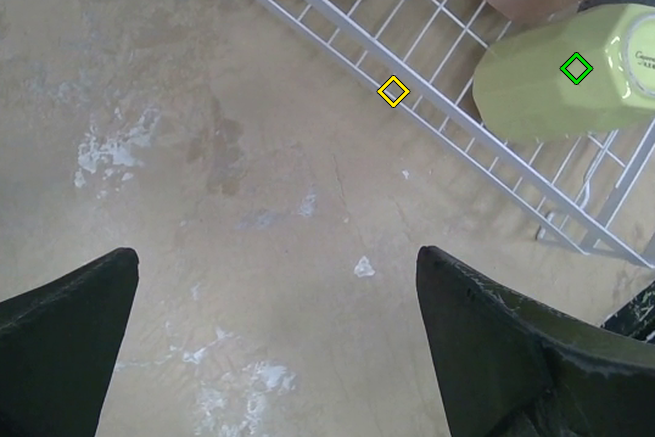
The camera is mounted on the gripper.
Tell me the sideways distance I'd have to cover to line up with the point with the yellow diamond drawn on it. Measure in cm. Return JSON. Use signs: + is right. {"right_cm": 8.6}
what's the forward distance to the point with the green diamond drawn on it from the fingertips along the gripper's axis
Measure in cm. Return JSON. {"result_cm": 14.9}
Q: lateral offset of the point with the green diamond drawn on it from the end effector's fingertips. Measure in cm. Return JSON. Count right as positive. {"right_cm": 16.9}
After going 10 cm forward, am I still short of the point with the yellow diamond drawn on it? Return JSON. {"result": true}
